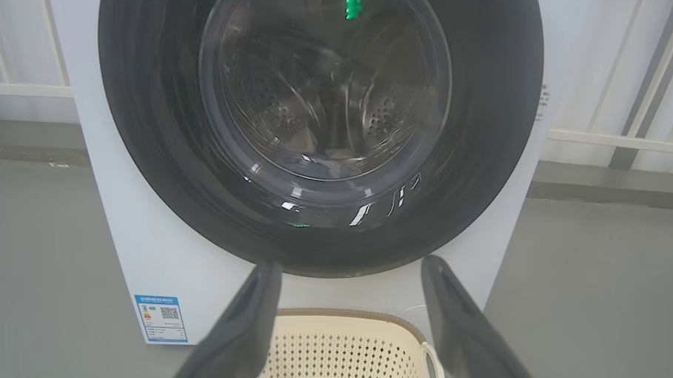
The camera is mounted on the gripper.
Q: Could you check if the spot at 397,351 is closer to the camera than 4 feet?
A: yes
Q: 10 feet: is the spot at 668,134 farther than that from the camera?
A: no
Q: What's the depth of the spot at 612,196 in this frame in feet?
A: 4.5 feet
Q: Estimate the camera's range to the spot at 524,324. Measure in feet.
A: 2.4 feet
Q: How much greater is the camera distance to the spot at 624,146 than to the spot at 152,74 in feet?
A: 3.4 feet
